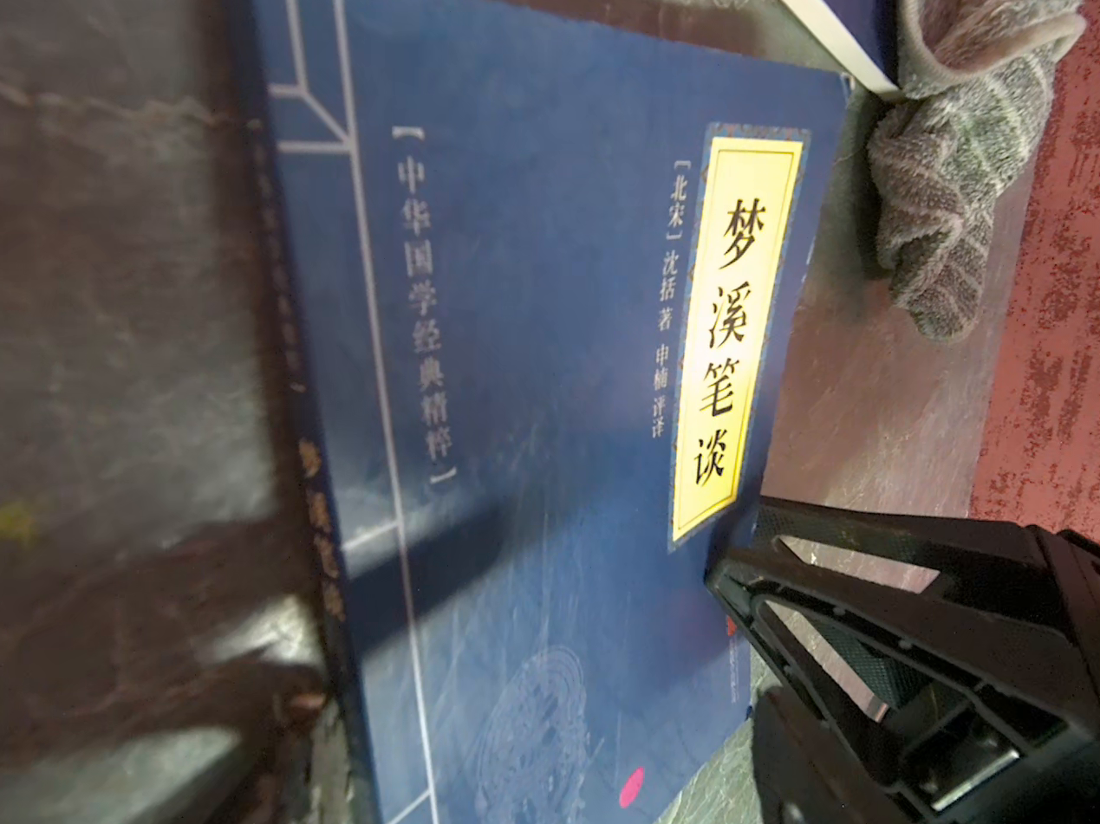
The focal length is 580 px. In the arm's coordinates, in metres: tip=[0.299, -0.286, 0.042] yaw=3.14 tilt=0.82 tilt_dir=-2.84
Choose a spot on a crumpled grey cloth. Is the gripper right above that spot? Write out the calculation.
Crumpled grey cloth: at (959, 144)
Spot straight below the gripper: (479, 663)
Error right in the picture: about 0.205 m
Error up in the picture: about 0.100 m
Picture right, in the arm's axes = (cos(yaw), sin(yaw)) = (cos(3.14), sin(3.14)) = (-1.000, 0.002)
Picture up, in the arm's axes = (-sin(yaw), cos(yaw)) = (-0.002, -1.000)
Move = error right * picture right + error up * picture up = 0.205 * (-1.000, 0.002) + 0.100 * (-0.002, -1.000) = (-0.205, -0.100) m
New position = tip + move = (0.299, -0.286) + (-0.205, -0.100) = (0.094, -0.386) m
Length of the move = sqrt((-0.205)^2 + (-0.100)^2) = 0.228 m
Lined up (within 0.02 m)? 0.228 >= 0.02, so no
